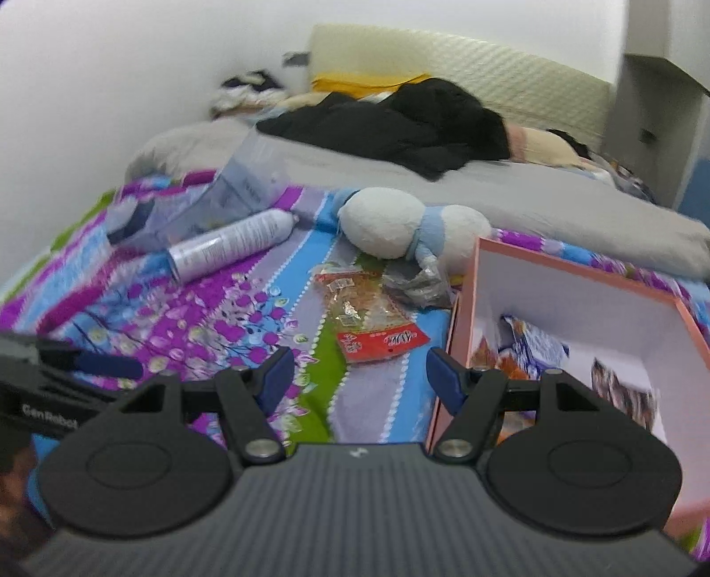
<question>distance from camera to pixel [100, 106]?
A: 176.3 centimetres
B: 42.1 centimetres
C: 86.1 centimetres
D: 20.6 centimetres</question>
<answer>C</answer>
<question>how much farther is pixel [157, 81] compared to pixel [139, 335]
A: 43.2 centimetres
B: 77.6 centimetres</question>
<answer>B</answer>
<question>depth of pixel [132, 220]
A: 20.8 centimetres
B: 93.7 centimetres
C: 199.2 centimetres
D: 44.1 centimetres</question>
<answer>D</answer>
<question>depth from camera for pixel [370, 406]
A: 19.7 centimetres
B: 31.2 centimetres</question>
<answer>B</answer>
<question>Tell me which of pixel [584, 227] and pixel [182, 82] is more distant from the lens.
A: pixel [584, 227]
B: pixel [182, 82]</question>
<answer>B</answer>
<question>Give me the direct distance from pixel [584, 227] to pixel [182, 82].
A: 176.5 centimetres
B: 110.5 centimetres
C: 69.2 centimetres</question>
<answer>A</answer>
